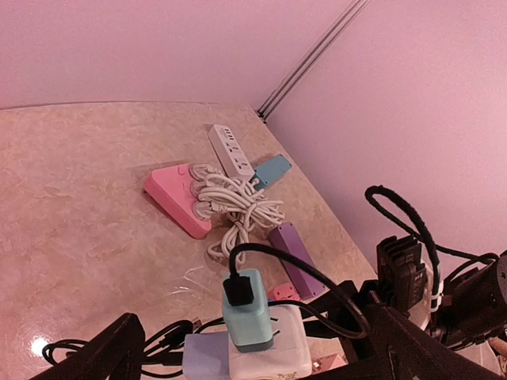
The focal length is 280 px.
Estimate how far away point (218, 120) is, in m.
0.730
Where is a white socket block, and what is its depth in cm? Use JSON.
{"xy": [233, 158], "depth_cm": 60.4}
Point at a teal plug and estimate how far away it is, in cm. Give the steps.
Location: (245, 309)
Opposite edges: (223, 315), (268, 307)
Span in pixels = √((268 - 223)² + (315 - 307)²) = 46 px
Physical span ≈ 2.7 cm
Distance = focal length · physical span / span in pixels = 280 · 2.7 / 46 = 16.4 cm
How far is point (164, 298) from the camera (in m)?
0.363
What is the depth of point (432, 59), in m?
0.600
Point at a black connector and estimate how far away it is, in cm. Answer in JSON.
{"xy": [236, 285], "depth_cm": 15.1}
